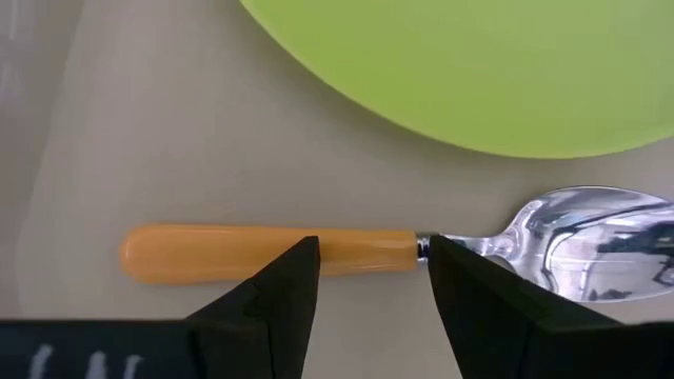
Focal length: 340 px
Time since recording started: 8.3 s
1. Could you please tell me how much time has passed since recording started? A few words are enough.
8.3 seconds
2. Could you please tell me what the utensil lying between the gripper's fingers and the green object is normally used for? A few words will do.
Eating, stirring or serving food
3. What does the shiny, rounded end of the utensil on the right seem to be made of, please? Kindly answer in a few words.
Shiny, silvery metal
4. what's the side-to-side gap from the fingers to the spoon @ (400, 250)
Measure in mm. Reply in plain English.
To line the gripper up with the spoon @ (400, 250), it needs to move 10 millimeters to the right.
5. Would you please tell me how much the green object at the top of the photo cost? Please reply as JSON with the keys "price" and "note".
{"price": null, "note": "The photo doesn't show what the green object cost, so I can't tell."}
